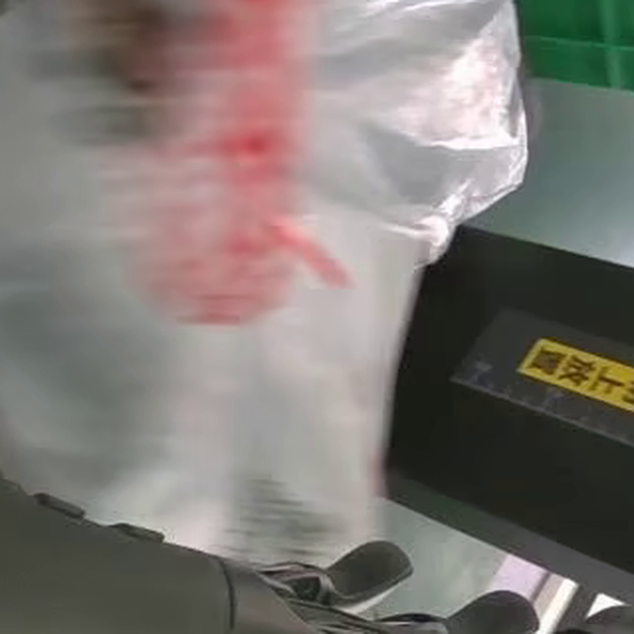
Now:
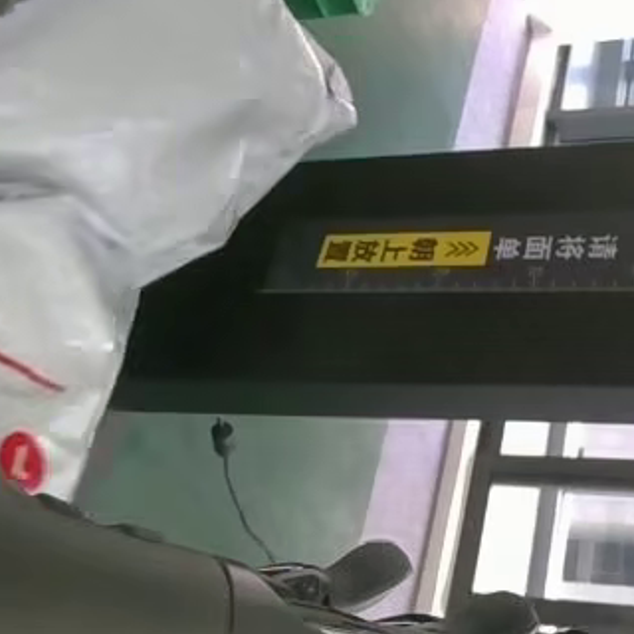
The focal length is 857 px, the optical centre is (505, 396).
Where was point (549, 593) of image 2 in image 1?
out of view
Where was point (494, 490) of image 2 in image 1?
hidden
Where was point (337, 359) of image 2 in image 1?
[507, 487]
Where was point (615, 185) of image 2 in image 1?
out of view
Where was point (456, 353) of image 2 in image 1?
out of view
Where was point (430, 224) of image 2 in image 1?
out of view
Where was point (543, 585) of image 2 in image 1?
out of view
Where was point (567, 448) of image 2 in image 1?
out of view
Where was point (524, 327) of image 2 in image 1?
out of view
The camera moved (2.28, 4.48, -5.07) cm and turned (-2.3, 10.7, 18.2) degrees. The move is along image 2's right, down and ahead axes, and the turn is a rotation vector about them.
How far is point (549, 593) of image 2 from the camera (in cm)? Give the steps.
In image 1: out of view, so can't triangulate
Depth ≈ 224.6 cm
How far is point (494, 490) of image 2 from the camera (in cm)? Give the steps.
In image 1: hidden, so can't triangulate
Depth ≈ 241.5 cm
